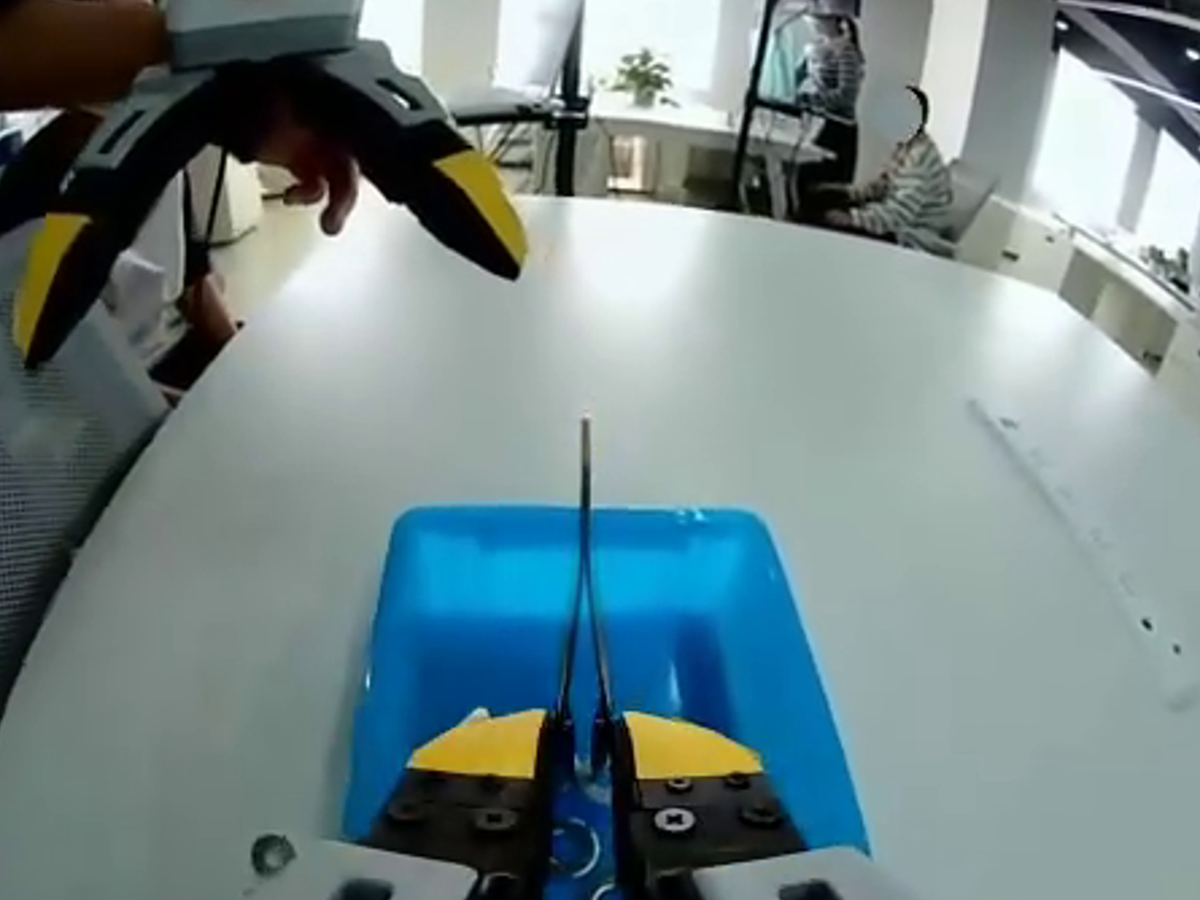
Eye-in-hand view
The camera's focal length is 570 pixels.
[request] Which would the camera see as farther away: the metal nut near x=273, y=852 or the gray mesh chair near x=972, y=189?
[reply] The gray mesh chair
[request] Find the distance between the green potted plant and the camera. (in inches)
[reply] 104.2 inches
